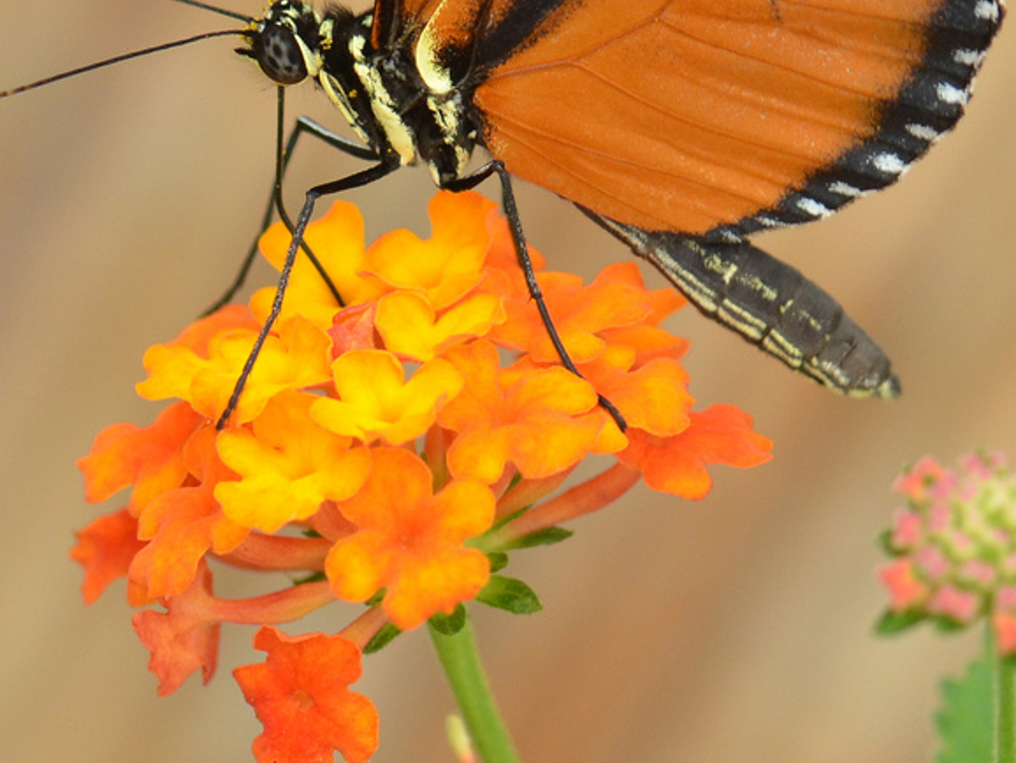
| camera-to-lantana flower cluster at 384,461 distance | 9.8 cm. |
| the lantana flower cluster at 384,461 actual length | 2.8 cm. |
